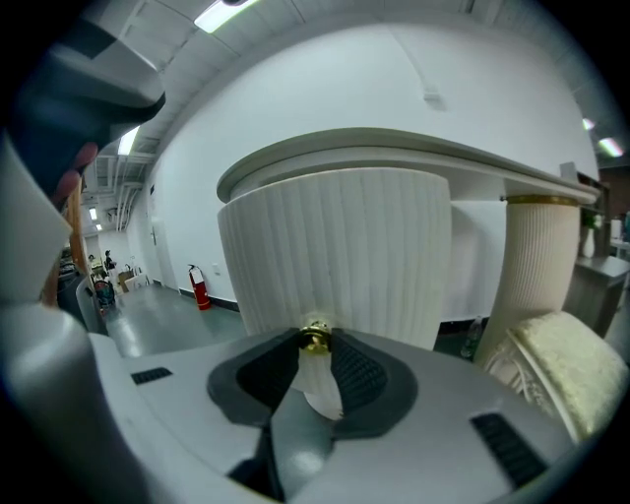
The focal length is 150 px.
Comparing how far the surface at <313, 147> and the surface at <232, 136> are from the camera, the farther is the surface at <232, 136>.
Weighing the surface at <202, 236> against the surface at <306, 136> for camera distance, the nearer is the surface at <306, 136>.
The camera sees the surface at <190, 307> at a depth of 1309 millimetres.
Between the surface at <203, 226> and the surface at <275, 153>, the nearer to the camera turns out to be the surface at <275, 153>.
